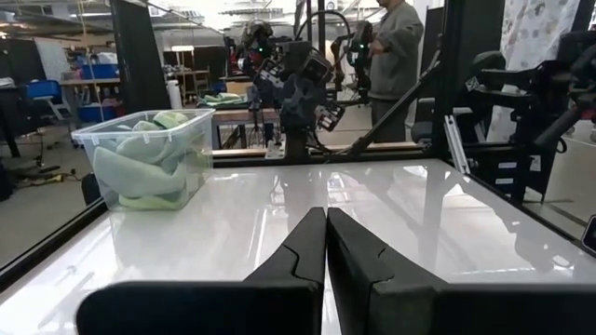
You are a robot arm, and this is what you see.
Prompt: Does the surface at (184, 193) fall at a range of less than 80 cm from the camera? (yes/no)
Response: yes

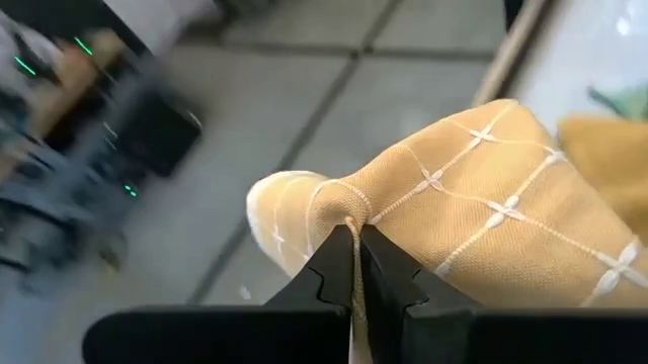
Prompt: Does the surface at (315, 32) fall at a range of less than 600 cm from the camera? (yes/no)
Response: yes

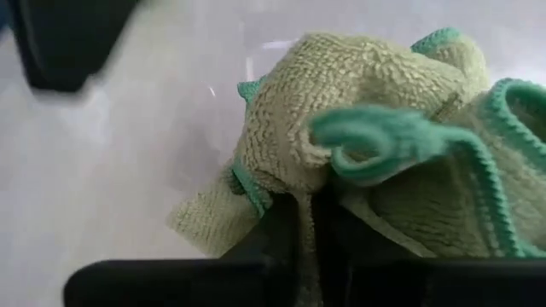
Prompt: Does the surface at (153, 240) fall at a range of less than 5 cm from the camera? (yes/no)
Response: no

